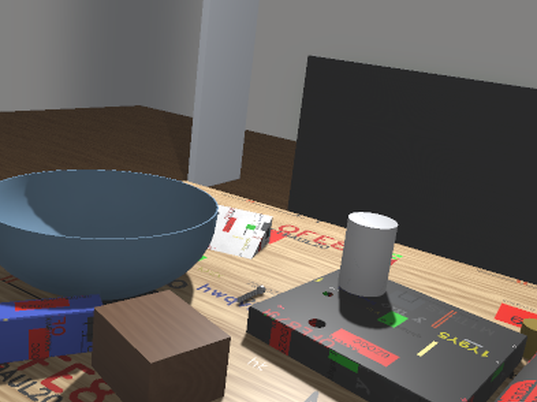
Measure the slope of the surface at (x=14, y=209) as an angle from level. 72°
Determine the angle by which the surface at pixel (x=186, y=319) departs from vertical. 90°
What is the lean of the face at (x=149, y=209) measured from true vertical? 26°
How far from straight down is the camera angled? 74°
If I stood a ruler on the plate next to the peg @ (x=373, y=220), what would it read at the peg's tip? 2.0 inches
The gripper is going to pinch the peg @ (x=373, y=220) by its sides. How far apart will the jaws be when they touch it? 1.4 inches
